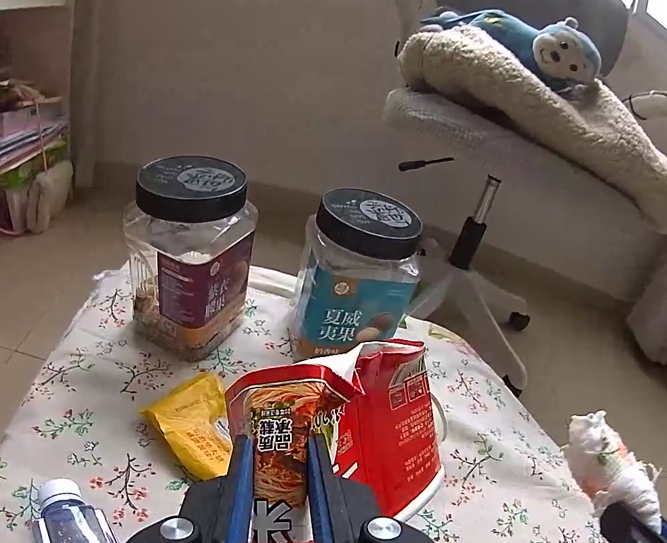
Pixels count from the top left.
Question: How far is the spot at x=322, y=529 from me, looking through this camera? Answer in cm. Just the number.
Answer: 7.1

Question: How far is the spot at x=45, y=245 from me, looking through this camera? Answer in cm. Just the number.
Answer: 91.1

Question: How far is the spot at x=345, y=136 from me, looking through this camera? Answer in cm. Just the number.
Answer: 120.2

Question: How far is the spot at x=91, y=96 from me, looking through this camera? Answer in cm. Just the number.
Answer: 99.0

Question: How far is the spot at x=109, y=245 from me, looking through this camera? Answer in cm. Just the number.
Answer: 97.4

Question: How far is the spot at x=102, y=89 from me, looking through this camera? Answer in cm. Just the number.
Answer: 107.0

